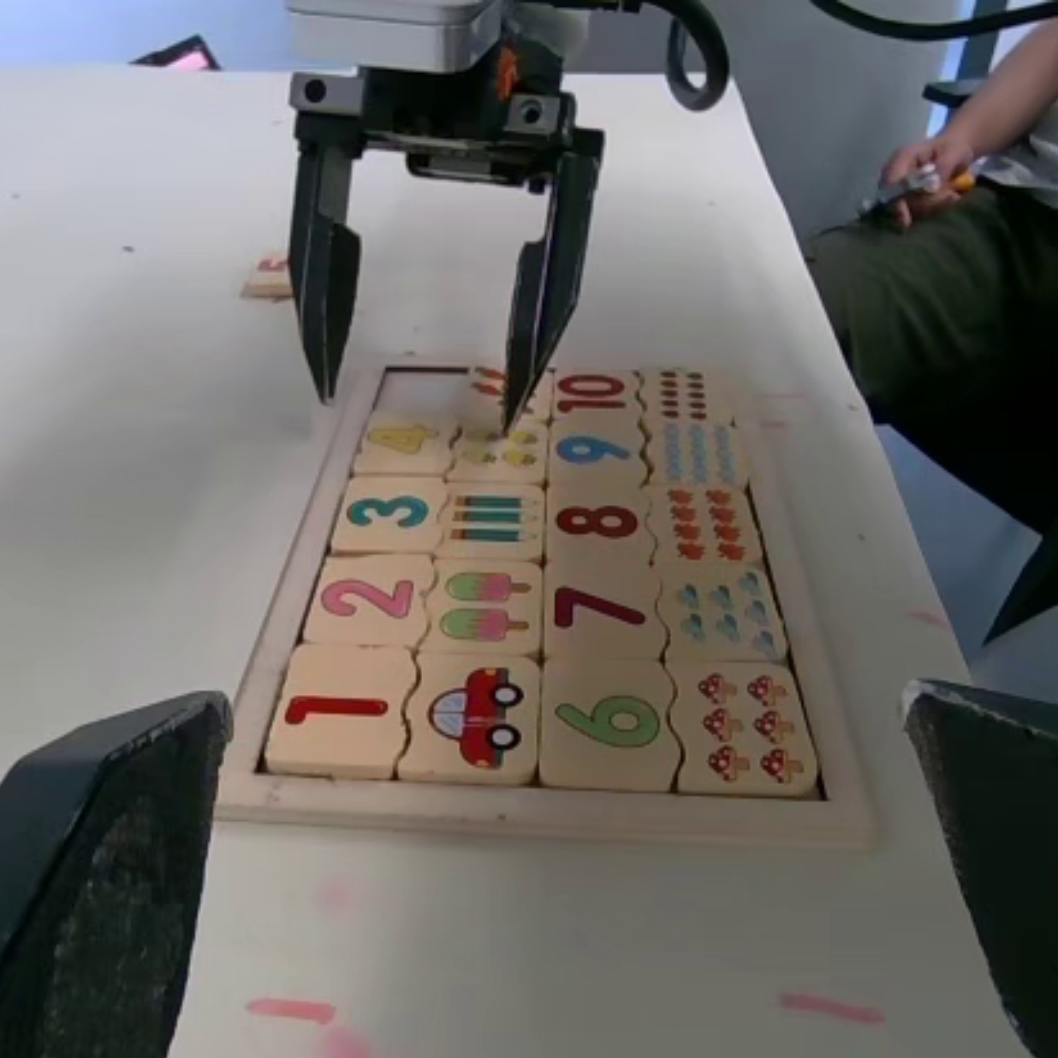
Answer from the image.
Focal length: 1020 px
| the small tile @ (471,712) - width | 3 centimeters. |
